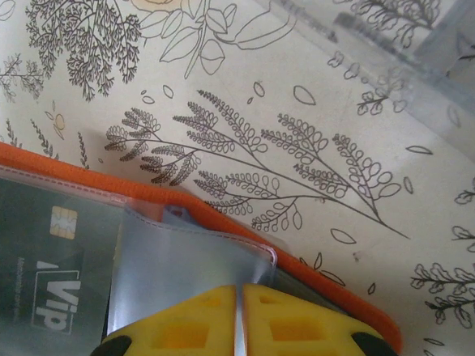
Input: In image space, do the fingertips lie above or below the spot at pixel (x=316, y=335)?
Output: above
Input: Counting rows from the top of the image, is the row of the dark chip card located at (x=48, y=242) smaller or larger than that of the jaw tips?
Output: smaller
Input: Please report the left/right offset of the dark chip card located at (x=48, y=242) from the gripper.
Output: 66 mm to the left
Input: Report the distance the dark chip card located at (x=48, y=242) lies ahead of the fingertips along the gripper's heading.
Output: approx. 20 mm
